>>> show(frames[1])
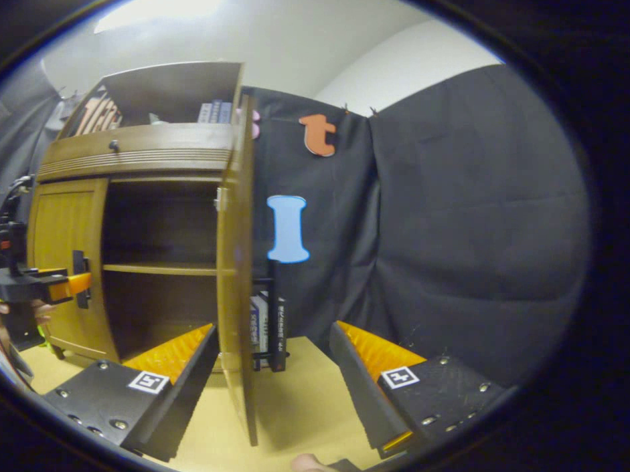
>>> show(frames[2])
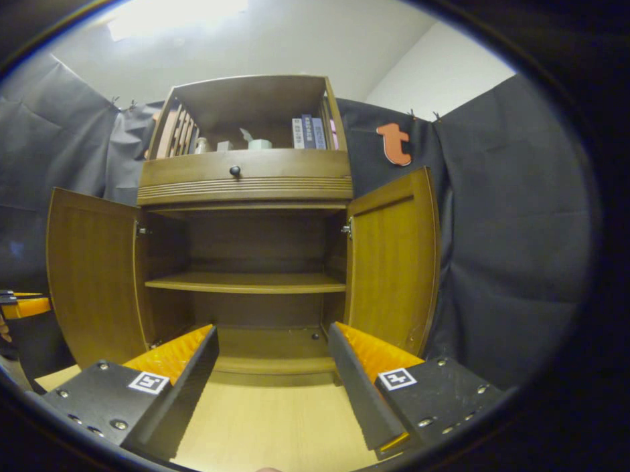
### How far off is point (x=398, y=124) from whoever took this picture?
Approx. 1.034 meters

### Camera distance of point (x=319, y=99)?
Approx. 0.723 meters

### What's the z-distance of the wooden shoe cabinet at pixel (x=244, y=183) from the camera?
Approx. 0.470 meters

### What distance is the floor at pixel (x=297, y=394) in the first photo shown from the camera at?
Approx. 0.422 meters

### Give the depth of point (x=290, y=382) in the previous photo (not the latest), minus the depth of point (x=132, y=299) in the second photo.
0.115 meters

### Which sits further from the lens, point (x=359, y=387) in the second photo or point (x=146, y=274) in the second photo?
Point (x=146, y=274) in the second photo

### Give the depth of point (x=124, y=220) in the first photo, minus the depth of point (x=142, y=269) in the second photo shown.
0.131 meters

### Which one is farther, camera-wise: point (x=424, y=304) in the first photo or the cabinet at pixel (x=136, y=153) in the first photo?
Point (x=424, y=304) in the first photo

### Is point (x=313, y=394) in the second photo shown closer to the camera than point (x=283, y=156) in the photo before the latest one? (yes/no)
Yes

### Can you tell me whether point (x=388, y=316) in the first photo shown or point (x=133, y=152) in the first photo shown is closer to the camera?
Point (x=133, y=152) in the first photo shown

